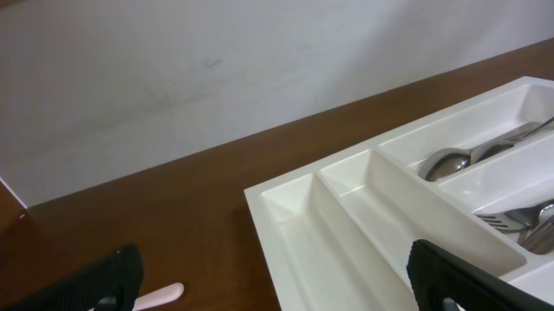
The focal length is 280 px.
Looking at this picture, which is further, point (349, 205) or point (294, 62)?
point (294, 62)

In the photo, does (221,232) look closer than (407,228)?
No

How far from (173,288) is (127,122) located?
38.7 cm

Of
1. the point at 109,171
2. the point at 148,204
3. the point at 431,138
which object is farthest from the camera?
the point at 109,171

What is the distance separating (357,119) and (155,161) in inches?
17.08

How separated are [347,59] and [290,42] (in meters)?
0.125

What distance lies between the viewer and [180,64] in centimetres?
54.0

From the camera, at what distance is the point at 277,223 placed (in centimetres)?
35.5

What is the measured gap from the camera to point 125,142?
0.587 meters

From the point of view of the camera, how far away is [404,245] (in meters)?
0.280

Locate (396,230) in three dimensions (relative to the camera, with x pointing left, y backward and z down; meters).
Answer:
(-0.128, -0.299, 0.080)

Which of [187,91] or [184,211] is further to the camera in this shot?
[187,91]

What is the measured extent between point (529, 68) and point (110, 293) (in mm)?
714

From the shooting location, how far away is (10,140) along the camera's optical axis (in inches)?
21.83

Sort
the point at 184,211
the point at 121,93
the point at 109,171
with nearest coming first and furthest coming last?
the point at 184,211, the point at 121,93, the point at 109,171

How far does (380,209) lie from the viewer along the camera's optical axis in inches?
13.02

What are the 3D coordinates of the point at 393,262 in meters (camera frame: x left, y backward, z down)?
(-0.091, -0.220, 0.084)

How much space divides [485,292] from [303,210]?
0.990ft

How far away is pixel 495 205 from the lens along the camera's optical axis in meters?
0.288

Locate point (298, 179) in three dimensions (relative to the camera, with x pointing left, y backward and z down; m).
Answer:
(-0.027, -0.348, 0.030)

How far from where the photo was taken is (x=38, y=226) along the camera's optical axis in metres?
0.537

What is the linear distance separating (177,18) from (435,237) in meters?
0.525

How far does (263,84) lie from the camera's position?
0.577 m
